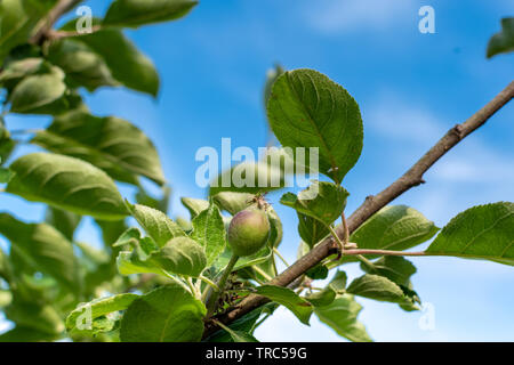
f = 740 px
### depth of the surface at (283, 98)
Approximately 33.5 centimetres

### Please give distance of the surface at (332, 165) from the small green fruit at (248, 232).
Approximately 6.2 centimetres

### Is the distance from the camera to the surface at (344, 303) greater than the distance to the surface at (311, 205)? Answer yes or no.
Yes

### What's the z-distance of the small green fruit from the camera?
Approximately 30.9 centimetres

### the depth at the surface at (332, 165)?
Approximately 34.7 centimetres

